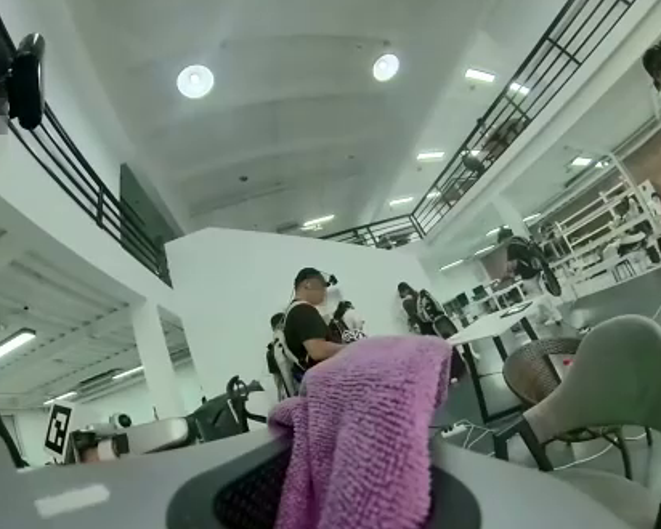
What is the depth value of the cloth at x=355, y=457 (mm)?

57

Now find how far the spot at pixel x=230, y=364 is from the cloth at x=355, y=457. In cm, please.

359.0

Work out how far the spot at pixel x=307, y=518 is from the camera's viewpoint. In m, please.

0.056

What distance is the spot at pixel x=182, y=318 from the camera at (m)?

3.272

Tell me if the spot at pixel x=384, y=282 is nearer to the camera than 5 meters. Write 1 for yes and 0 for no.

1

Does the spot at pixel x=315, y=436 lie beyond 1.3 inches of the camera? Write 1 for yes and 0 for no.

1

